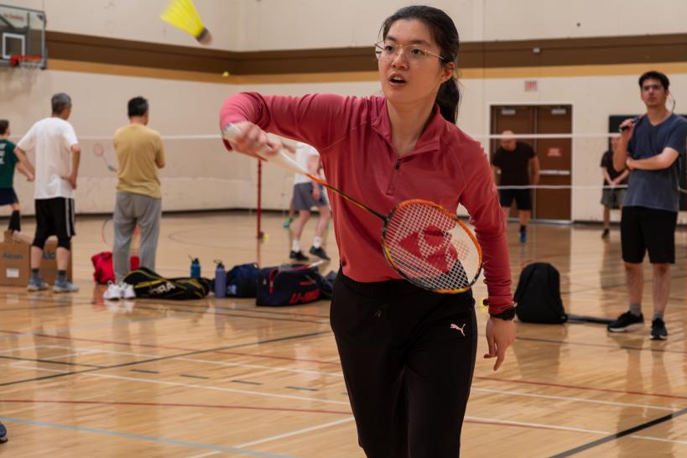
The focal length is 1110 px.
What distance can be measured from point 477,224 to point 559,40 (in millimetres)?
22736

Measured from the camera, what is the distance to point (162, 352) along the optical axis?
9.01m

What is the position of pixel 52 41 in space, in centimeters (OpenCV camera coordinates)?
(-674, -434, 2561)

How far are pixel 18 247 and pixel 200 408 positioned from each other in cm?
729

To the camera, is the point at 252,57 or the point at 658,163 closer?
the point at 658,163

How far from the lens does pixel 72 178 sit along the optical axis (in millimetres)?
12440

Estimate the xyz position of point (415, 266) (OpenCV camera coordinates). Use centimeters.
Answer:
(24, 12, 361)

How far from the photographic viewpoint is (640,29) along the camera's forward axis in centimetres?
2469

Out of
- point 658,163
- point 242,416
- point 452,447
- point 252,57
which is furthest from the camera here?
point 252,57

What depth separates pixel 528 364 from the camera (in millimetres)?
8542

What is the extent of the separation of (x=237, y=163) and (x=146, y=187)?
17.6m

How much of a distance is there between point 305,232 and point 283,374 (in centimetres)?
1472

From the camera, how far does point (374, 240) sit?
3.70 m

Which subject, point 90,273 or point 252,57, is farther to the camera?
point 252,57

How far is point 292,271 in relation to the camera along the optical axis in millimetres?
12107

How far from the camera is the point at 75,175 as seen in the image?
1247cm

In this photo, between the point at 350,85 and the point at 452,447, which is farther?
the point at 350,85

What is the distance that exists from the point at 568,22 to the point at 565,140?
108 inches

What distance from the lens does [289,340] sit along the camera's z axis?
964 cm

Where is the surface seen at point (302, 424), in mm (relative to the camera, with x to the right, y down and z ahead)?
(-241, 1141, 6475)

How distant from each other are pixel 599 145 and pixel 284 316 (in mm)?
14495

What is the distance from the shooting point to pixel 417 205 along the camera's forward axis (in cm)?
359

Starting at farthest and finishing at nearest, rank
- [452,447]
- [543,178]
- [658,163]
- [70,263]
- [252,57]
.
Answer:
[252,57] → [543,178] → [70,263] → [658,163] → [452,447]
